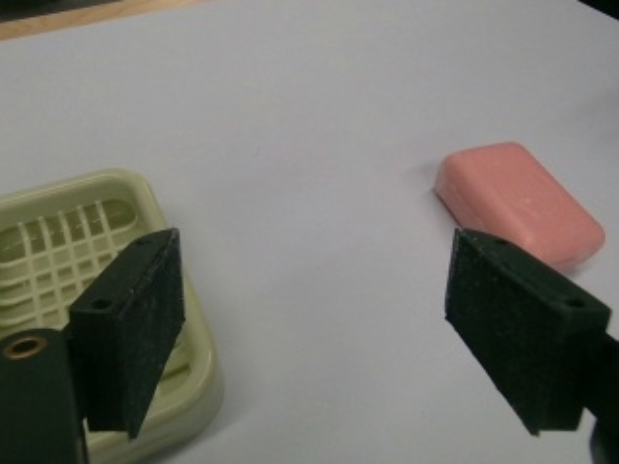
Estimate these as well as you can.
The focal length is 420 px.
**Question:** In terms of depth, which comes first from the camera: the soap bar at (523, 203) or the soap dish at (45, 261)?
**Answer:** the soap dish

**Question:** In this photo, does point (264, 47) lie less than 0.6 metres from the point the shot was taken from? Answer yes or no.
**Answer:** yes

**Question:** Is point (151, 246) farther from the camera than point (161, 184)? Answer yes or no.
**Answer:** no

